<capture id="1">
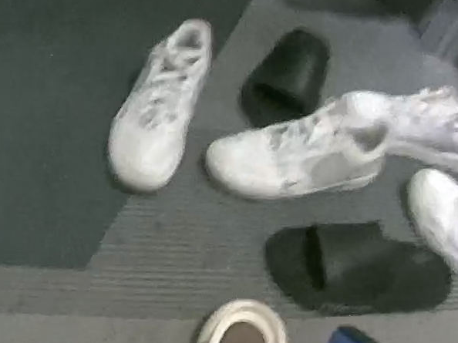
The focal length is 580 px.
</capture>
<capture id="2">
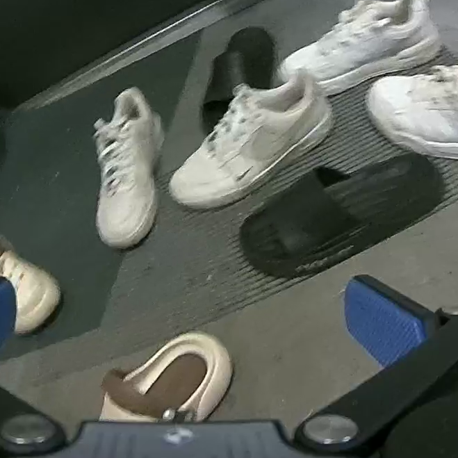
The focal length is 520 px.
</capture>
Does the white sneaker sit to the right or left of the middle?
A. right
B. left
B.
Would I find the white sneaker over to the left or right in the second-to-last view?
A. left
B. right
A.
